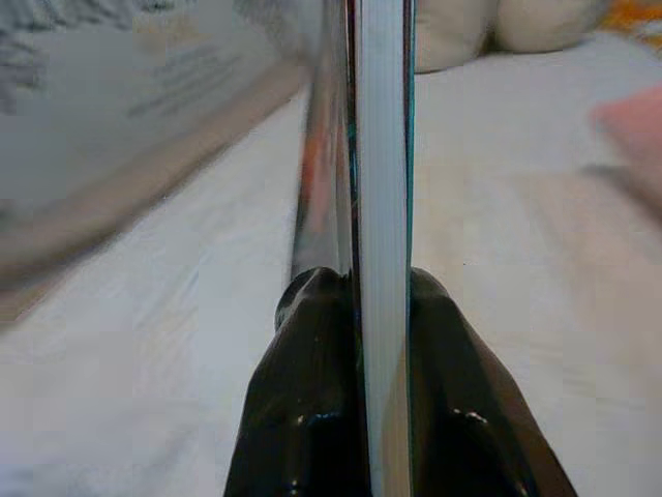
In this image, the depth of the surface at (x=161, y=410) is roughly 30.4 centimetres.
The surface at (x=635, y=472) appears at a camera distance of 22.0 centimetres.
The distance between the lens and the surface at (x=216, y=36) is 86.1 centimetres.
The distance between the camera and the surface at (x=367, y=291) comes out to 6.7 centimetres.
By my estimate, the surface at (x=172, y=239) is 51.9 centimetres from the camera.
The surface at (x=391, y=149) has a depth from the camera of 6.5 centimetres.
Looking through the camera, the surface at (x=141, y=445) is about 28.7 centimetres away.
